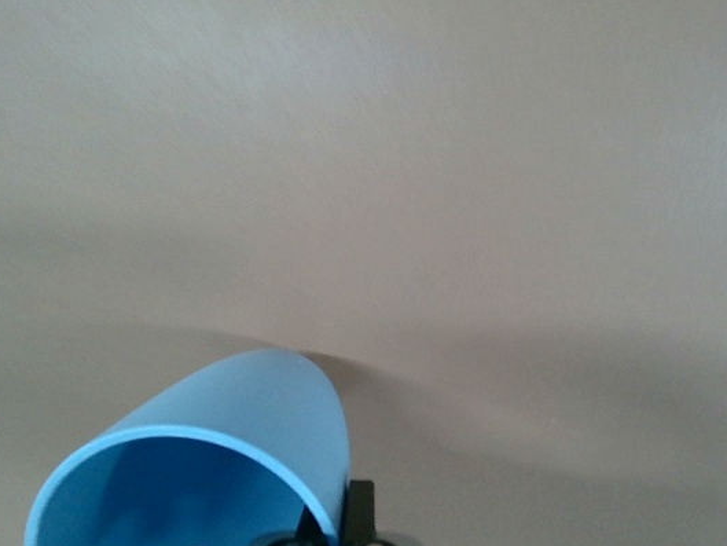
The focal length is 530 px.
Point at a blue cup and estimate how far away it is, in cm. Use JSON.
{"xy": [215, 468], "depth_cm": 20.6}
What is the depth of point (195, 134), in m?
0.227
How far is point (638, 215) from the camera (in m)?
0.217
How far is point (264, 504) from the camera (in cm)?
20.2
